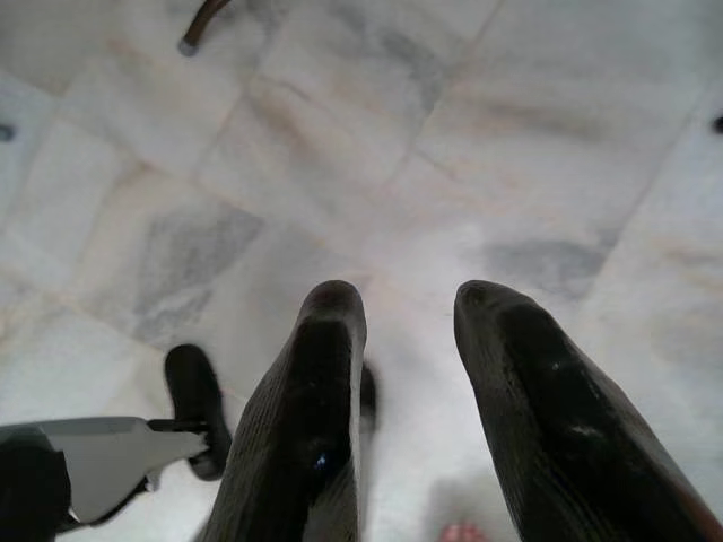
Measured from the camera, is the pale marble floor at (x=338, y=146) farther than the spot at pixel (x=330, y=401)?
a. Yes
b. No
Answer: a
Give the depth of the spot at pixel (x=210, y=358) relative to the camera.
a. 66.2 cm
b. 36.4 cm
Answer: a
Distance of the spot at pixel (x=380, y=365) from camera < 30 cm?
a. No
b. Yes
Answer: a
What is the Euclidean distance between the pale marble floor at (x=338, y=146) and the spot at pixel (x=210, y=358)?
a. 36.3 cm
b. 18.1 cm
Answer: a
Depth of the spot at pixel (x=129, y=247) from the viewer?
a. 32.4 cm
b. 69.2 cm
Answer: b
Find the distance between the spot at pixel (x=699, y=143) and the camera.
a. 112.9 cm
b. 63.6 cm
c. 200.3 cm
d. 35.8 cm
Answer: b
